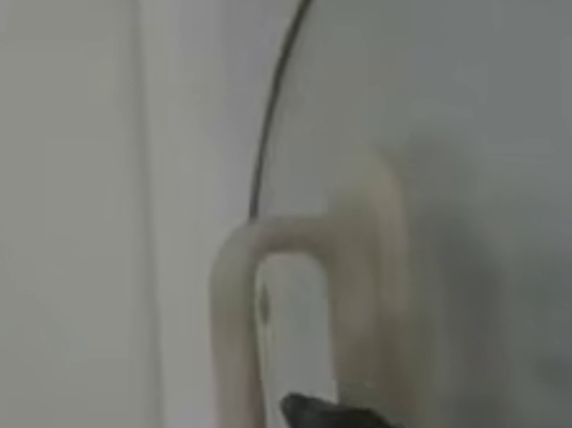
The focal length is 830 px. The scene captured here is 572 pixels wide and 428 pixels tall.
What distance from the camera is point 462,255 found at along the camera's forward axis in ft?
0.750

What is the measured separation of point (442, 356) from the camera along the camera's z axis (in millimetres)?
247

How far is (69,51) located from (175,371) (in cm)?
20.0

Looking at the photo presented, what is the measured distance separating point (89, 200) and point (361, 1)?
0.267m

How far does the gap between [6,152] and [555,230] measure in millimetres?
351

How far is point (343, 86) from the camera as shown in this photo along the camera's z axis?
0.276 metres

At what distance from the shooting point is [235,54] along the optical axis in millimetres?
356

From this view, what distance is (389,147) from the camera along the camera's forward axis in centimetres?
25.8

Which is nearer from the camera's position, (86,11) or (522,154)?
(522,154)

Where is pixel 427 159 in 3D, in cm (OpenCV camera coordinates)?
(3.6, -1.5, 23.8)

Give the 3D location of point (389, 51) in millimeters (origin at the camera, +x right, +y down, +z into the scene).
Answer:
(28, -47, 251)

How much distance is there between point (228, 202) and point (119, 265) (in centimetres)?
13.9

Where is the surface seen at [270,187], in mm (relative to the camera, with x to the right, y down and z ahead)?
(-7, -10, 332)

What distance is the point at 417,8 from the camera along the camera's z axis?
0.238 m

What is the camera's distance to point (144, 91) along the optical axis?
1.598 feet

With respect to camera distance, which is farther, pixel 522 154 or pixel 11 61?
pixel 11 61

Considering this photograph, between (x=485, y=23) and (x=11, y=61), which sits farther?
(x=11, y=61)

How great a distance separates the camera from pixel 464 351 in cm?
23.0

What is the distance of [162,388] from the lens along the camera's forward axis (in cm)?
47.6

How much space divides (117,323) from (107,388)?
39 millimetres

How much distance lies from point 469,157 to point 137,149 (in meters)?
0.306
